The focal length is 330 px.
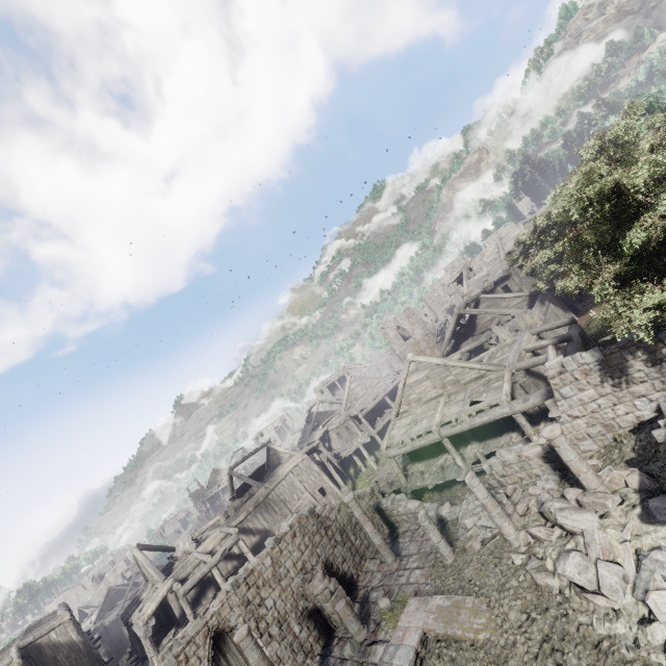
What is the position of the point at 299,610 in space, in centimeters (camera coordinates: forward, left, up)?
(1517, 154, -1264)

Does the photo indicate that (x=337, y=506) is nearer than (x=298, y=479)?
Yes

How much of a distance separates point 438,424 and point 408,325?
1373 inches

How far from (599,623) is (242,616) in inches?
500

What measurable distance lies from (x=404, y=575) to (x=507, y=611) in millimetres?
6265

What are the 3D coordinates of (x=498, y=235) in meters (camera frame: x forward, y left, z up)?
(62.66, -31.23, 18.31)

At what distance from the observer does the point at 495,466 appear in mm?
14297

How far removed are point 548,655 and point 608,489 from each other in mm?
4680

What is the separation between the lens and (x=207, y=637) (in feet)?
42.4

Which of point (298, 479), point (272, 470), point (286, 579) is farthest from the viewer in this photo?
point (272, 470)

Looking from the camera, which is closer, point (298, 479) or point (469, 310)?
point (469, 310)

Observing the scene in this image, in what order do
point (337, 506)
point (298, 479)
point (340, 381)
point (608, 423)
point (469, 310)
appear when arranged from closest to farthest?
point (608, 423) → point (337, 506) → point (469, 310) → point (298, 479) → point (340, 381)

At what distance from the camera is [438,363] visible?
19375 millimetres

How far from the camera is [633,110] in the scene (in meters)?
17.4

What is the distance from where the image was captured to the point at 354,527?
19016 mm

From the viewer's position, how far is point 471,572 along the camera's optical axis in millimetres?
12641

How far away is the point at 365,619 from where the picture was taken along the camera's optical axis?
14.6 metres

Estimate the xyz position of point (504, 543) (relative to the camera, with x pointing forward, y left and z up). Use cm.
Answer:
(1253, -644, -793)

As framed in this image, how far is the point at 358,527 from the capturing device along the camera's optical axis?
63.0ft

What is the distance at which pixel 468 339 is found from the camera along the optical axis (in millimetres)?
29688

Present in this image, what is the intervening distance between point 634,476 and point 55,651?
3002 cm

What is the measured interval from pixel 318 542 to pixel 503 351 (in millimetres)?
15338

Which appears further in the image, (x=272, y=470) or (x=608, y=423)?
(x=272, y=470)
